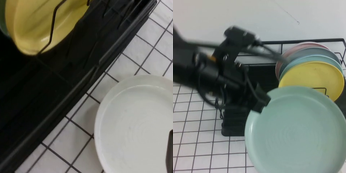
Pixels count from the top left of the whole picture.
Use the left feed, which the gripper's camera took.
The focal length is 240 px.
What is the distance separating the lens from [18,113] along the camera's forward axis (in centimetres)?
31.7

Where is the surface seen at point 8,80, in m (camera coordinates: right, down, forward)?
(-0.103, -0.008, 0.329)

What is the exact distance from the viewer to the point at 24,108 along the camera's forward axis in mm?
321

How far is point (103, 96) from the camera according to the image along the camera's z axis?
364mm

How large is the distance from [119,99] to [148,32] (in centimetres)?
14.6

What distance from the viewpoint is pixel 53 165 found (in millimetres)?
310

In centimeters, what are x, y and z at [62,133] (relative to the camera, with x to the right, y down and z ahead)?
(-3.2, 6.2, 32.7)

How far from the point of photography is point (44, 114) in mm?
324

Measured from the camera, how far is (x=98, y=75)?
1.205 feet

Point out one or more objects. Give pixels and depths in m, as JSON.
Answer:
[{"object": "rack", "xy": [27, 120], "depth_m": 0.316}, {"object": "white plate", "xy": [139, 124], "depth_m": 0.359}]

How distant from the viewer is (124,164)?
33.1cm

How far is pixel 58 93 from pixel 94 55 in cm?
8.5

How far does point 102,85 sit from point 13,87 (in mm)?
128

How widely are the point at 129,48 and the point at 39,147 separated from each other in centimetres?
21.3

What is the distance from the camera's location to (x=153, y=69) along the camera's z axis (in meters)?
0.40
